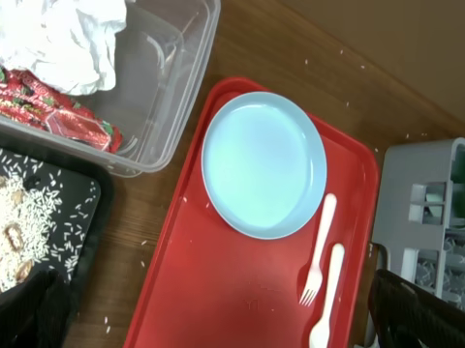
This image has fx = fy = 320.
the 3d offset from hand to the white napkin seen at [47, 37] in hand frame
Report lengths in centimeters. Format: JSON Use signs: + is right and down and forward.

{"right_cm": -15.5, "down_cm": -6.0, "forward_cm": 23.6}

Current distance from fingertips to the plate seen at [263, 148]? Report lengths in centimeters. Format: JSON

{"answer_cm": 32.7}

